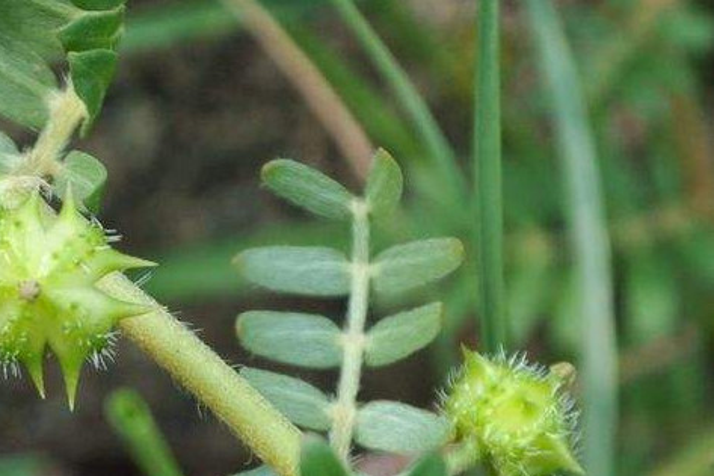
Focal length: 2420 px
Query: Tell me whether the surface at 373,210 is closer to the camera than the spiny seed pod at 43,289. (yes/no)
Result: no
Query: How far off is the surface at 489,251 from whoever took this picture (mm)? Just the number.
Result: 176
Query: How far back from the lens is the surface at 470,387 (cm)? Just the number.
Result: 15.5
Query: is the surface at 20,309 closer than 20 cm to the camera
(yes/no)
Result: yes
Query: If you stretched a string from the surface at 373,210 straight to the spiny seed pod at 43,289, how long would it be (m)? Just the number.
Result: 0.035
